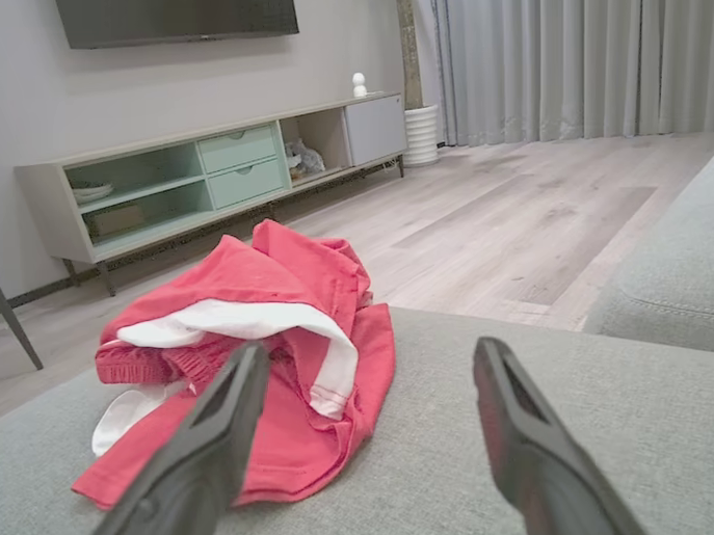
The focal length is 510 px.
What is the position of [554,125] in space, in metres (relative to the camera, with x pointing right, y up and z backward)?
(1.364, 0.979, -3.614)

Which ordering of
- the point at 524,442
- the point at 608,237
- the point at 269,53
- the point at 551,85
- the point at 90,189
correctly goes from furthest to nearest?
the point at 551,85 → the point at 269,53 → the point at 90,189 → the point at 608,237 → the point at 524,442

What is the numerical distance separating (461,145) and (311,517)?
4.056m

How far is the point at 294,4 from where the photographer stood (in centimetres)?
289.3

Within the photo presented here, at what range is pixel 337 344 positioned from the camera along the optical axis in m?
0.329

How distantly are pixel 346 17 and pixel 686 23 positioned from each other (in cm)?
196.1

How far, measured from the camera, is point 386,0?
11.339 feet

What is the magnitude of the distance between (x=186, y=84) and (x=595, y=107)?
2.542 metres

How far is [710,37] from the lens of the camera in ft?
9.628

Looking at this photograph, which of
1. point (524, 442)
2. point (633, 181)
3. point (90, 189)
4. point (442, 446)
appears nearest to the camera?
point (524, 442)

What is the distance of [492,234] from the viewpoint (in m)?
1.880

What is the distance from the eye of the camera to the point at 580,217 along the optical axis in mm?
1898

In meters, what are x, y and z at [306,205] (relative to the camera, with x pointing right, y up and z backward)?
(-0.281, 0.340, -2.877)

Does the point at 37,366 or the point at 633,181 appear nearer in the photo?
the point at 37,366

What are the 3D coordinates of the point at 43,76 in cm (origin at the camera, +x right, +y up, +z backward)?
(-118.9, 72.2, -200.0)

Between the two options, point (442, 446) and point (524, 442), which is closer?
point (524, 442)

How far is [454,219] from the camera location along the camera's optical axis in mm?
2159

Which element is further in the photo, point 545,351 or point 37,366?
point 37,366

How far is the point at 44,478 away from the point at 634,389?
39.2 cm

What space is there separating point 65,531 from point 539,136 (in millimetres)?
3866

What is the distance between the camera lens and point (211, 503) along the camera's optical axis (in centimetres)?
7.7

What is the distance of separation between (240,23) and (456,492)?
8.810ft

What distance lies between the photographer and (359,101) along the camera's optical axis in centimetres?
283.0
